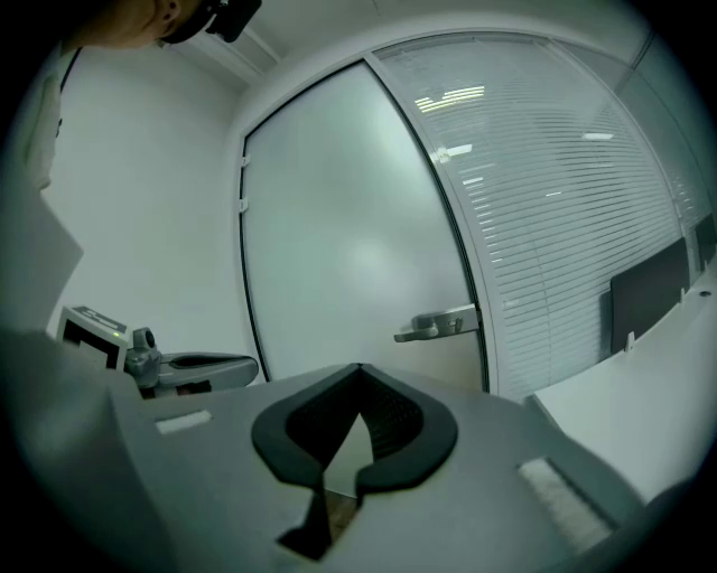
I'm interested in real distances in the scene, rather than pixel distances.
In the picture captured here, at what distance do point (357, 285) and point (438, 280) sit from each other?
229 millimetres

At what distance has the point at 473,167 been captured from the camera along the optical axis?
0.364 meters

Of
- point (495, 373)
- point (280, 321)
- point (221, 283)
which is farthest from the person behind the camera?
point (221, 283)

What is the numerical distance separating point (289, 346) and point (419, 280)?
1.754 ft

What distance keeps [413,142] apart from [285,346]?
0.868 meters

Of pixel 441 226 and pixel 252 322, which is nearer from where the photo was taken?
pixel 441 226

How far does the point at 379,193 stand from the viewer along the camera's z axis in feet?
1.574

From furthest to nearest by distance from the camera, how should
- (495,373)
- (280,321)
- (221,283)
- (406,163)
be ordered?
(221,283) > (280,321) > (406,163) > (495,373)

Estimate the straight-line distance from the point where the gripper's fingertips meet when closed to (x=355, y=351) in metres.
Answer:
0.433

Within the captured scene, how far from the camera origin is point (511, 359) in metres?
0.326

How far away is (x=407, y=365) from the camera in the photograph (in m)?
0.447

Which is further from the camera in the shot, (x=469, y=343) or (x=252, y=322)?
(x=252, y=322)

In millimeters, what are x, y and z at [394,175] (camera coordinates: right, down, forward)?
(107, -332, 460)

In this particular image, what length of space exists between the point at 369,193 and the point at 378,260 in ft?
0.715

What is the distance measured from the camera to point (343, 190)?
1.725ft

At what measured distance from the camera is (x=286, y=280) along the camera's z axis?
61.8 centimetres

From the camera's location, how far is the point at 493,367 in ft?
1.094

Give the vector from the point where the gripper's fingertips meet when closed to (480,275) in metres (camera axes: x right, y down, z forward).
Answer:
(0.296, -0.072, 0.251)

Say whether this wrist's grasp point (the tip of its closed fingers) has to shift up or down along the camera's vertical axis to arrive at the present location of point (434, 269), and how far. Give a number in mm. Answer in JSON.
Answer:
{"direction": "up", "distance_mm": 92}

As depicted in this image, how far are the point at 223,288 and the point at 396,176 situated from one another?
3.034 feet

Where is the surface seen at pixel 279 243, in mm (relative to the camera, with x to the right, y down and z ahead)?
(-324, -163, 635)

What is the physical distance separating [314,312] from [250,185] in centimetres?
78.9

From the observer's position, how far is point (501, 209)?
34.4 cm

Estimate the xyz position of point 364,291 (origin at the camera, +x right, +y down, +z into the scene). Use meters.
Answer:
(0.014, 0.023, 0.498)

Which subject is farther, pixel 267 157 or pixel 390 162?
pixel 267 157

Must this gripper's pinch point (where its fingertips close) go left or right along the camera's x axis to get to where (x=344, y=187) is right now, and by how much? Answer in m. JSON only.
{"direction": "left", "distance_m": 0.045}

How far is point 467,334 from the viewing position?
390 mm
